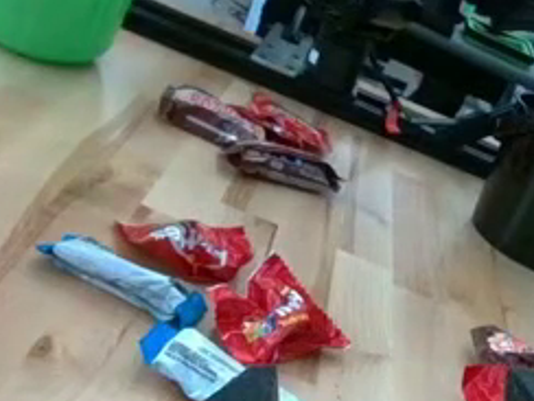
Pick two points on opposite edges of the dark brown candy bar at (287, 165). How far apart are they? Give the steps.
Real size ~ 9.7 cm
Edges: (227, 149), (341, 180)
Apparent size = sqrt((341 - 227)**2 + (180 - 149)**2) = 118 px
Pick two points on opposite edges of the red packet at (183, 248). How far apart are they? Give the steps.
Real size ~ 7.1 cm
Edges: (127, 239), (250, 260)
Apparent size = sqrt((250 - 127)**2 + (260 - 239)**2) = 125 px
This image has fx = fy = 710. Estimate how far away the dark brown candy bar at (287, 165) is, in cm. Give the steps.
Depth = focal length * real size / apparent size = 710 * 9.7 / 118 = 58.4 cm
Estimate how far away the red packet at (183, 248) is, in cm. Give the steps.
Depth = focal length * real size / apparent size = 710 * 7.1 / 125 = 40.3 cm
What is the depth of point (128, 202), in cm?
44.4
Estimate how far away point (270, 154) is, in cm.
54.2
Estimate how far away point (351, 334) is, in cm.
42.0
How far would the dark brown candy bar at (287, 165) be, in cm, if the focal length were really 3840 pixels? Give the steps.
Depth = focal length * real size / apparent size = 3840 * 9.7 / 118 = 315.7 cm
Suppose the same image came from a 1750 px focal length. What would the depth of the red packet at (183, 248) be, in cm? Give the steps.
Depth = focal length * real size / apparent size = 1750 * 7.1 / 125 = 99.4 cm
